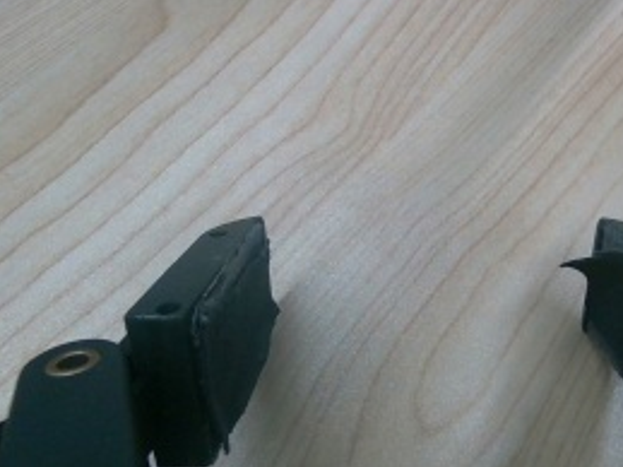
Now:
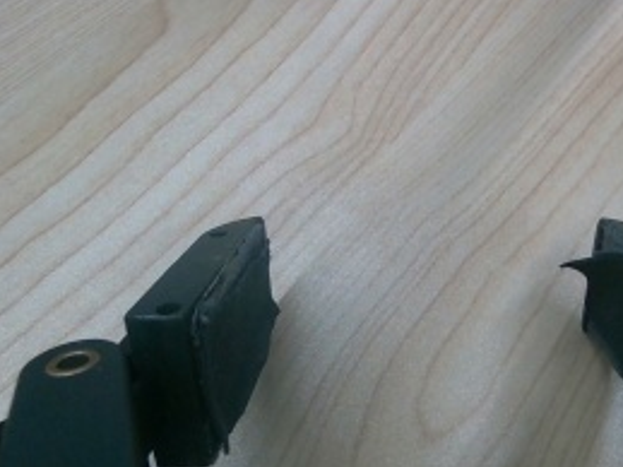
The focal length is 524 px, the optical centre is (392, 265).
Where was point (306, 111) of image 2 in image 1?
[305, 108]
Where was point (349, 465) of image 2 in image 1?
[347, 459]
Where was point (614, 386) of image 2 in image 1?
[611, 382]
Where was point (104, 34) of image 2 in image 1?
[104, 31]
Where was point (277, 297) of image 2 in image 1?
[278, 297]
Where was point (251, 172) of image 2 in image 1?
[250, 168]
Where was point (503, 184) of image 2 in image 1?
[501, 180]
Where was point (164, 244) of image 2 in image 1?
[163, 239]
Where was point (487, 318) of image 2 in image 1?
[484, 314]
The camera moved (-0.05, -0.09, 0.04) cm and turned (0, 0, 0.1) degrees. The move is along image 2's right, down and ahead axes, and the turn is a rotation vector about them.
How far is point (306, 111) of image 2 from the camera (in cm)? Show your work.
Same point in image 1: (305, 108)
Lens distortion: small
Without the rotation = (305, 108) rotated by (0, 0, -0.1) degrees = (305, 108)
Parallax in y = 108 - 111 = -3 px, too small to triangulate
Estimated depth ~ 12.9 cm
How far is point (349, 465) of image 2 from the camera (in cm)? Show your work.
Same point in image 1: (347, 459)
Lens distortion: small
Without the rotation = (347, 459) rotated by (0, 0, -0.1) degrees = (347, 459)
Parallax in y = 459 - 465 = -6 px, too small to triangulate
Estimated depth ~ 9.3 cm
